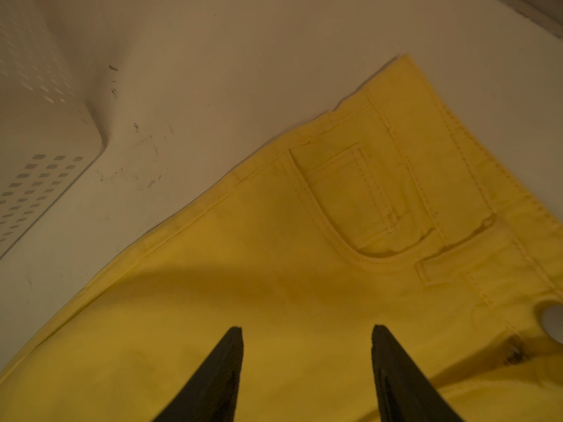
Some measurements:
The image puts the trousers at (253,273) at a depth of 0.18m.
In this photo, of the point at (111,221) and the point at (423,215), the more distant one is the point at (111,221).
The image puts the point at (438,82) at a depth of 0.15m.
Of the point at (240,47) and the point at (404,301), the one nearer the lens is the point at (404,301).
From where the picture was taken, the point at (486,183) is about 0.13m away.
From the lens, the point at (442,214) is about 0.14m away.
